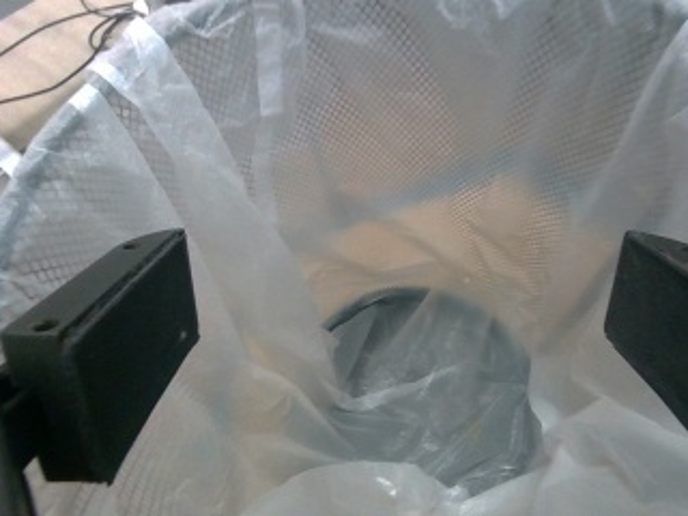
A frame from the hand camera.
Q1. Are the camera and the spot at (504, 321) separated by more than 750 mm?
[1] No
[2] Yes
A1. [1]

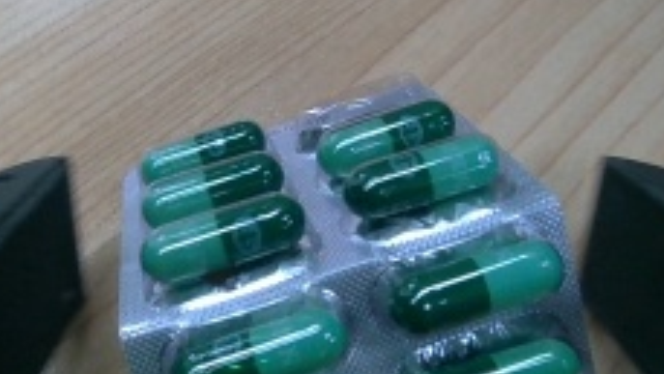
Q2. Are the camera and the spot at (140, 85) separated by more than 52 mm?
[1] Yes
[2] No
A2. [1]

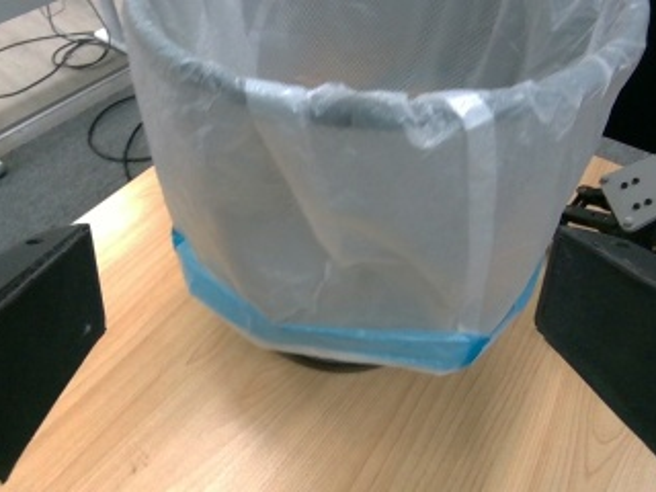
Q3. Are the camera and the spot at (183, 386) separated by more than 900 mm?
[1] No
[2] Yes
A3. [1]

